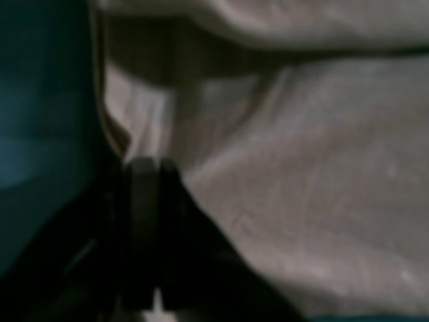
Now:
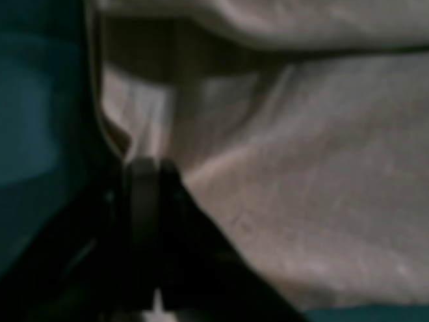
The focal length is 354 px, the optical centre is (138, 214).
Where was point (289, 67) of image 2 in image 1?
moved
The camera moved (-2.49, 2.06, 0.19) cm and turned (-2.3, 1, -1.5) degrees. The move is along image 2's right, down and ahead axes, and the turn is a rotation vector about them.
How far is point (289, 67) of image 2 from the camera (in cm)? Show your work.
In image 1: it moved, so can't triangulate
Depth by eye ~ 10.6 cm
